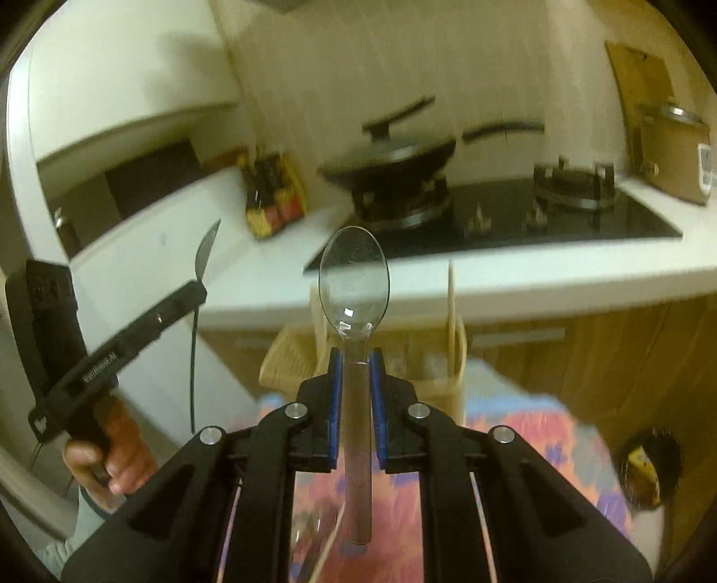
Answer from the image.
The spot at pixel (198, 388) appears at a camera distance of 60 cm.
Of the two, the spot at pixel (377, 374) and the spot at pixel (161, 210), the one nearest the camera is the spot at pixel (377, 374).
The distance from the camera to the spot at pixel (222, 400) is 66 cm.
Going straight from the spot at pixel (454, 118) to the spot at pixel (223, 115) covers 83 cm.
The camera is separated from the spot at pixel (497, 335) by 35 cm.
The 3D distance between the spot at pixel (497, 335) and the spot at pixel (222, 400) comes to 70 cm.
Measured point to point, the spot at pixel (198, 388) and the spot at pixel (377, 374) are 69 cm apart.
